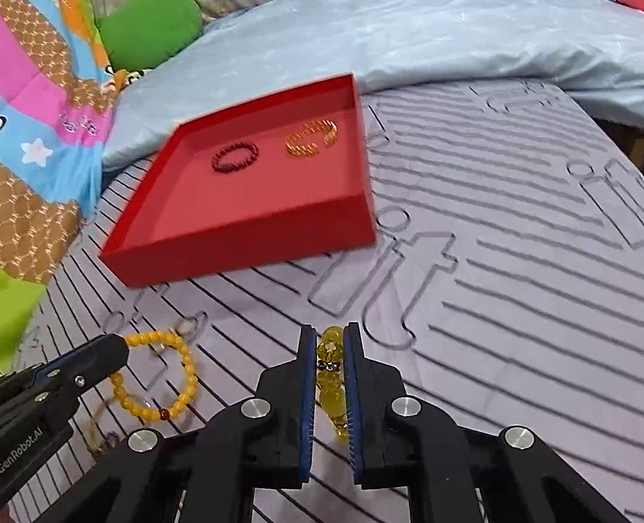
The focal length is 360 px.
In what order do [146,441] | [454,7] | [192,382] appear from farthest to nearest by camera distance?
[454,7] > [192,382] > [146,441]

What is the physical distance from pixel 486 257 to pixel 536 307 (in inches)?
2.03

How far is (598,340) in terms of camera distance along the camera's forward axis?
167 mm

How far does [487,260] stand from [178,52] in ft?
3.507

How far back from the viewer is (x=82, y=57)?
647 mm

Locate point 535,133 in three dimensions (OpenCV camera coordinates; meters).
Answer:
(0.208, -0.124, 0.298)

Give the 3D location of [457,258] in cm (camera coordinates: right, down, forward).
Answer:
(9.2, -0.2, 23.9)

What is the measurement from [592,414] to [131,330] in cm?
34.2

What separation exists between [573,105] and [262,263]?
0.384 metres

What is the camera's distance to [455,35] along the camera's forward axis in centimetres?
44.7

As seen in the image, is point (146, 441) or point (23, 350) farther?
point (23, 350)

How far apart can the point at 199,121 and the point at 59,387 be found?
402mm

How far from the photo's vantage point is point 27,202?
432mm

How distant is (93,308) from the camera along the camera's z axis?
320 mm

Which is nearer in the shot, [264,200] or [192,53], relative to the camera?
[264,200]

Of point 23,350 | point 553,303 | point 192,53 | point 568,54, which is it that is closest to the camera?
point 553,303

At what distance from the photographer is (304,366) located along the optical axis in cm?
9.9

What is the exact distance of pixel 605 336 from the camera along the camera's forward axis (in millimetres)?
166

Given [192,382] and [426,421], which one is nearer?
[426,421]

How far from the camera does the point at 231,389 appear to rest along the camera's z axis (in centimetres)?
22.5

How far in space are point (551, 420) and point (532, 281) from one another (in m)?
0.091

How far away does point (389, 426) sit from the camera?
0.076 metres

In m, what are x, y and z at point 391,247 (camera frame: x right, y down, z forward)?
(0.051, -0.010, 0.263)
